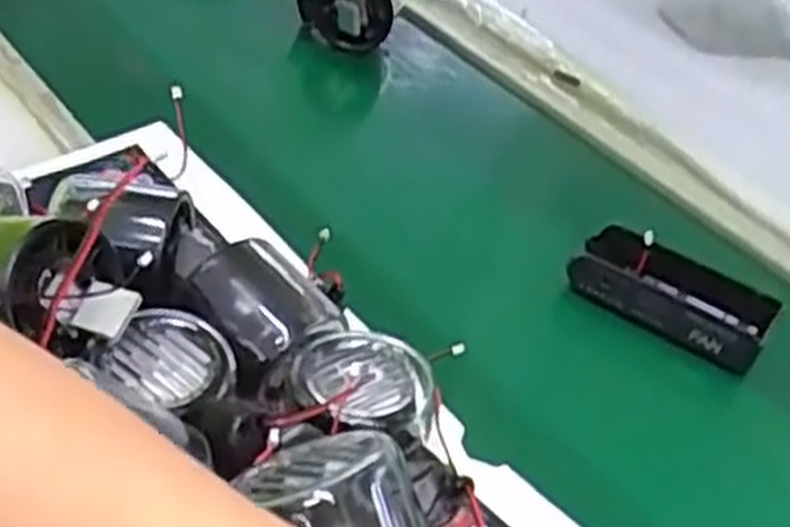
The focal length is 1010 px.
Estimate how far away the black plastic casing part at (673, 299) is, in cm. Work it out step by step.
Endpoints: (573, 257), (760, 353)
Real size ≈ 11.1 cm
Apparent size = √((760 - 573)² + (353 - 257)²) = 210 px
Distance = focal length · real size / apparent size = 1010 · 11.1 / 210 = 53.4 cm
